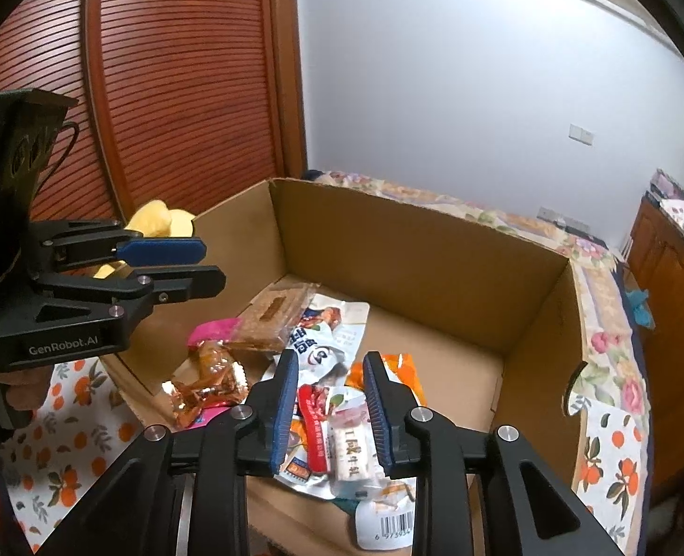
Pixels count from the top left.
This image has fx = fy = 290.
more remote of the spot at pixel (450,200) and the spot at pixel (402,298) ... the spot at pixel (450,200)
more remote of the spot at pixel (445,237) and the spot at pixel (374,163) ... the spot at pixel (374,163)
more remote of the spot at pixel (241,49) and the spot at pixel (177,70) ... the spot at pixel (241,49)
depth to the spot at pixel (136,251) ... 141 millimeters
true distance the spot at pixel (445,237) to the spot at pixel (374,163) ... 1906 millimeters
